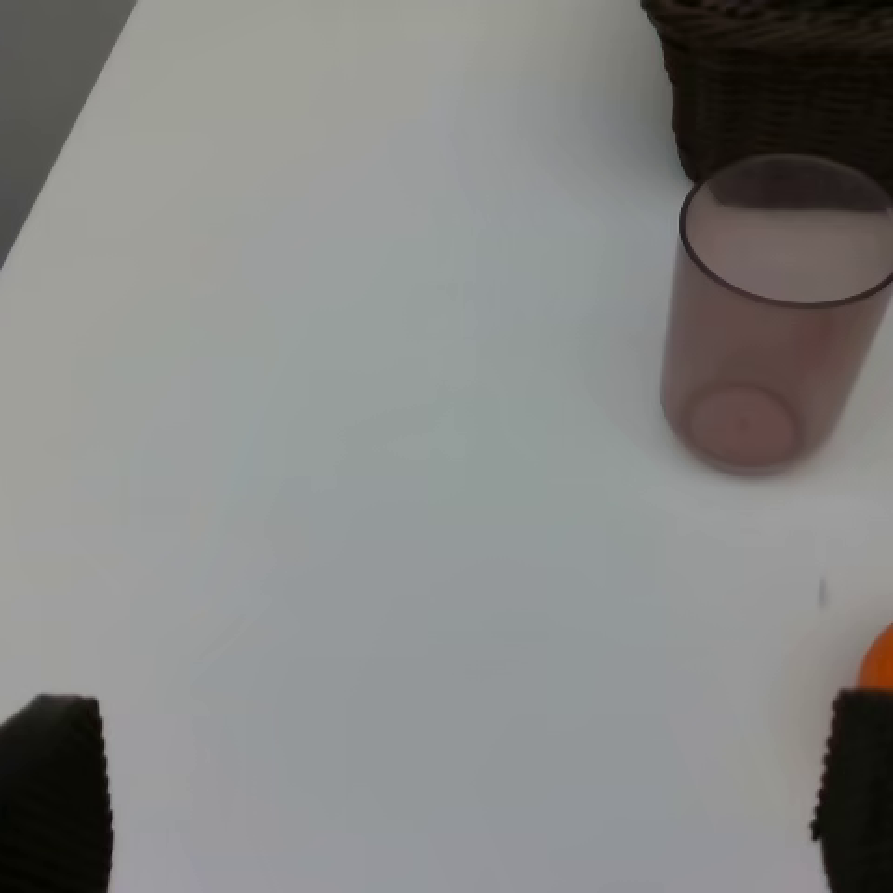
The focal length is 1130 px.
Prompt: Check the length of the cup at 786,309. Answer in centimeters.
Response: 11.2 cm

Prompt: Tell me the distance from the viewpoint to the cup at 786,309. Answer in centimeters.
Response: 33.8 cm

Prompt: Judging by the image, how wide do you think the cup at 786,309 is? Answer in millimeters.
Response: 68 mm

